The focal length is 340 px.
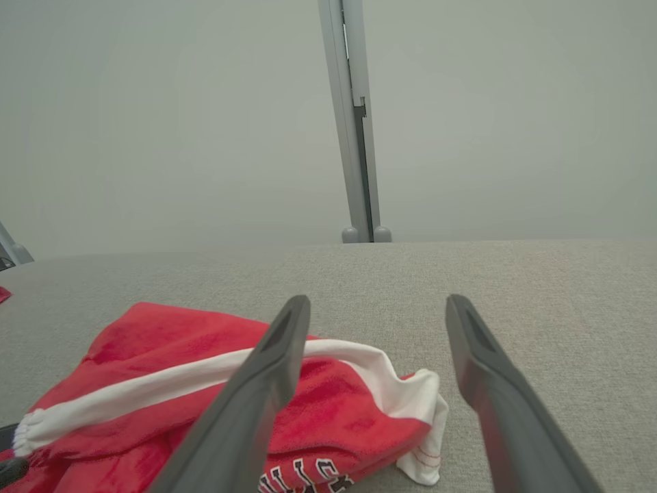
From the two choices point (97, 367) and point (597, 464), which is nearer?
point (597, 464)

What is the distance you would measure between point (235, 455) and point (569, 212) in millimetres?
772

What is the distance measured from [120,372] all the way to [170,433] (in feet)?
0.137

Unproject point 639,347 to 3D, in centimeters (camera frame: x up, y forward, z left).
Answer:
(-7.2, 20.9, -22.4)

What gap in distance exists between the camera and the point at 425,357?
23.6 centimetres

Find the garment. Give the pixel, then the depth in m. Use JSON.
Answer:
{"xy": [174, 350], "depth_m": 0.192}

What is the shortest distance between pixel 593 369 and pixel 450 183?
520 mm

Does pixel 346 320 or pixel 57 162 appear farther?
pixel 57 162

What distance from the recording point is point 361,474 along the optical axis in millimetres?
144

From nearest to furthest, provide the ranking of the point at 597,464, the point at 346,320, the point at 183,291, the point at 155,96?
the point at 597,464 < the point at 346,320 < the point at 183,291 < the point at 155,96

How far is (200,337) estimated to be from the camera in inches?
7.73

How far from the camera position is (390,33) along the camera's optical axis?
581mm

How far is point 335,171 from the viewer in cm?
72.5

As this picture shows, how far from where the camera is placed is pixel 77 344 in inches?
12.94

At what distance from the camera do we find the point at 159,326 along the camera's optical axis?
0.213 meters

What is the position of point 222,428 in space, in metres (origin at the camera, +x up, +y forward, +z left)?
(-0.034, 0.063, 0.020)

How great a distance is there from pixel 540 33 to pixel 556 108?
4.82 inches

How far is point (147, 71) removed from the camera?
722 mm
